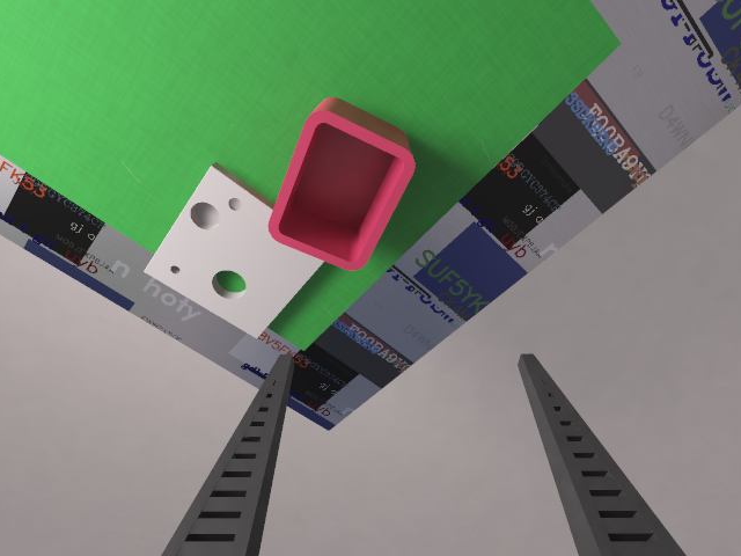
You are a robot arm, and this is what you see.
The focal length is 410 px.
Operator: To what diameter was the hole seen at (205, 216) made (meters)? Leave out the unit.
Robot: 0.027
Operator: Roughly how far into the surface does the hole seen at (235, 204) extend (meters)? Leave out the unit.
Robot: 0.004
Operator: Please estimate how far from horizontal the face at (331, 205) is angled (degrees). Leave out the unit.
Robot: 0
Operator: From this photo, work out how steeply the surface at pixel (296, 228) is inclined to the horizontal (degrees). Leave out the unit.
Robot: 90
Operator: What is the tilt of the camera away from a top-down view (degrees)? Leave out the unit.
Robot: 30
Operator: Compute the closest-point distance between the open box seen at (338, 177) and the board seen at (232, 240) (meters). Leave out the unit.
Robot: 0.008
